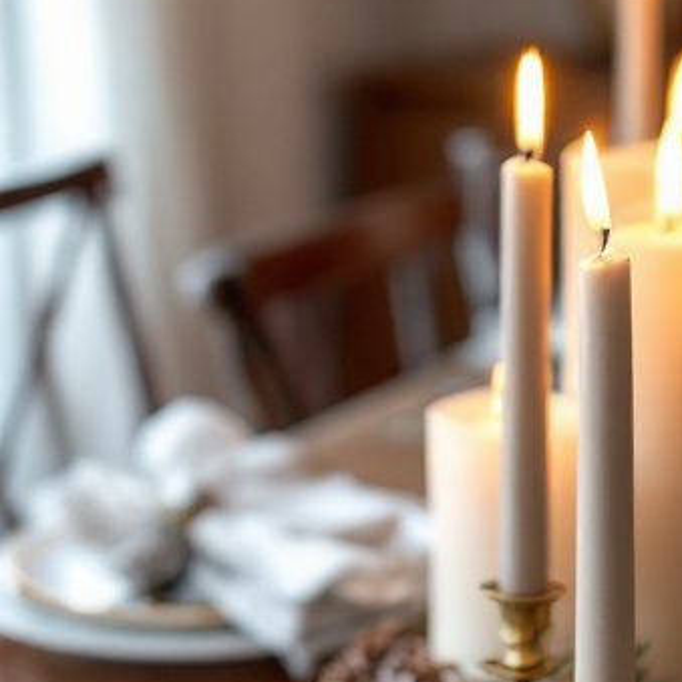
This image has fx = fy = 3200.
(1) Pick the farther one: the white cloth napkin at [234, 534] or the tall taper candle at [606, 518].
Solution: white cloth napkin
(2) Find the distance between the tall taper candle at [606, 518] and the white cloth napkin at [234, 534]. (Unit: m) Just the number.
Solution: 0.52
